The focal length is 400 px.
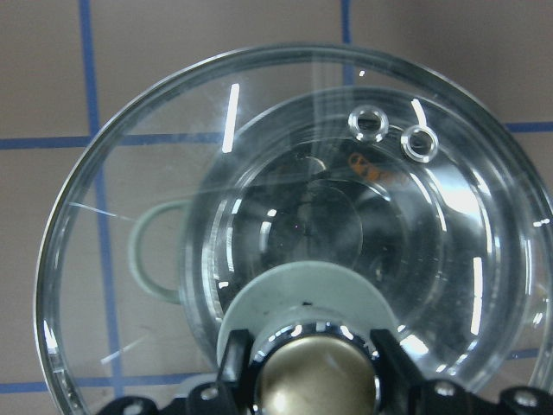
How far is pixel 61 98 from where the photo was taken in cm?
38.0

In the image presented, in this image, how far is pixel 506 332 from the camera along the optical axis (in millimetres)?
225

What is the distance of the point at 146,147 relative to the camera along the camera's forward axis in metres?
0.352

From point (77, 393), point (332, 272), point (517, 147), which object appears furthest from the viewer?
point (517, 147)

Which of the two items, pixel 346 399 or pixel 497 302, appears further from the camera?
pixel 497 302

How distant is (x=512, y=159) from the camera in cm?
21.0

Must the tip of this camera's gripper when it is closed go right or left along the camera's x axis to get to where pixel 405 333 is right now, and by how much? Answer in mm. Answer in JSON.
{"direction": "right", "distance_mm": 64}

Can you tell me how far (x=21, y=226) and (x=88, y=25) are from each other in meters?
0.205

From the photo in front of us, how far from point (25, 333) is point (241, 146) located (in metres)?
0.339

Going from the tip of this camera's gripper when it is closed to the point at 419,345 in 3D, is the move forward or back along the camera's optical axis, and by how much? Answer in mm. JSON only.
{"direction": "forward", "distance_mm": 80}

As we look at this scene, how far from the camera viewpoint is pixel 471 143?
211 mm

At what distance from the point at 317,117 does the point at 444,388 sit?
14.4 centimetres

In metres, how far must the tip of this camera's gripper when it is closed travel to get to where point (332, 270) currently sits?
0.034

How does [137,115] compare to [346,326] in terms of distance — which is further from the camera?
[137,115]

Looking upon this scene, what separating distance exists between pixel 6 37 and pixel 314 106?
1.102ft

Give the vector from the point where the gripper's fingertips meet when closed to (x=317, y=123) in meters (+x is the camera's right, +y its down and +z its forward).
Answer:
(0.008, -0.103, 0.054)

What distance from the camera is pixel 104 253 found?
372 millimetres

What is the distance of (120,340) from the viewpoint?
39.2 centimetres

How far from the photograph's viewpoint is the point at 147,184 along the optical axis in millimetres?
361

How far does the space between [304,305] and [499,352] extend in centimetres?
14.1

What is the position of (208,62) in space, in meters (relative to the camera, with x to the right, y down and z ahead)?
(-0.036, -0.073, 0.203)

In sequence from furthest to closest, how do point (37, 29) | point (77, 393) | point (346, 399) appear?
point (37, 29), point (77, 393), point (346, 399)

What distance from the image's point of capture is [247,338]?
153 mm

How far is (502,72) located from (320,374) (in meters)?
0.392

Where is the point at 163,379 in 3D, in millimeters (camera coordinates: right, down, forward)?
(-121, 180, 414)

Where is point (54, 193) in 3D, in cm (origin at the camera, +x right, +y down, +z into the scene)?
(-22.1, -1.3, 39.0)

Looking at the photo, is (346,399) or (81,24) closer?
(346,399)
